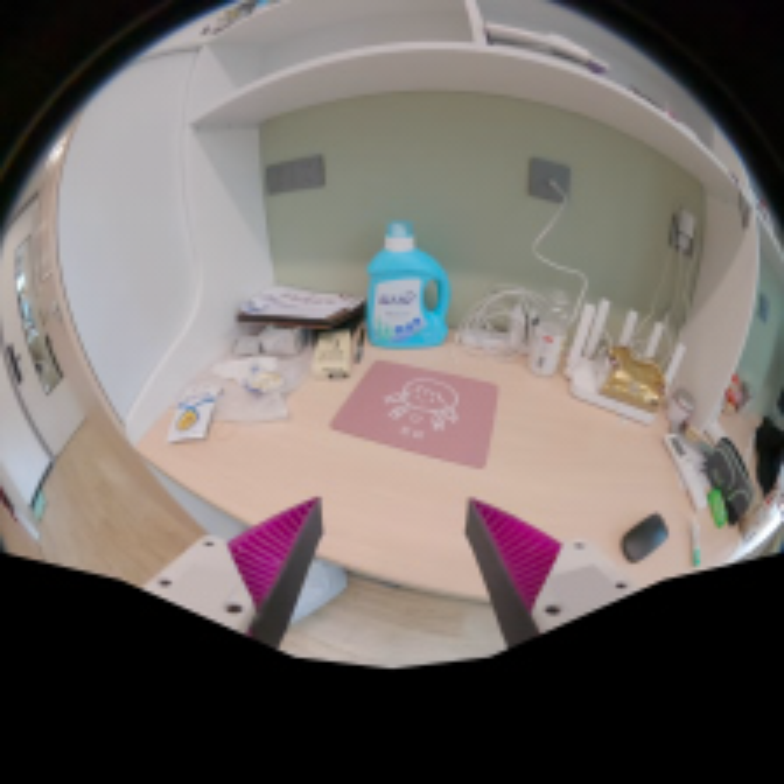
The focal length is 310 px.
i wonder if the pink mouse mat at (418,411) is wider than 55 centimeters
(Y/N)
N
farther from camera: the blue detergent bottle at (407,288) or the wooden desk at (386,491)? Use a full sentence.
Seen from the camera, of the blue detergent bottle at (407,288) and the wooden desk at (386,491) the further one is the blue detergent bottle.
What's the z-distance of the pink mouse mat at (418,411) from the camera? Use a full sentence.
In this image, the depth of the pink mouse mat at (418,411) is roughly 53.5 centimeters.
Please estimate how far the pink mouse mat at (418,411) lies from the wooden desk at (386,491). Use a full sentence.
distance from the pink mouse mat at (418,411) to the wooden desk at (386,491) is roughly 17.0 centimeters
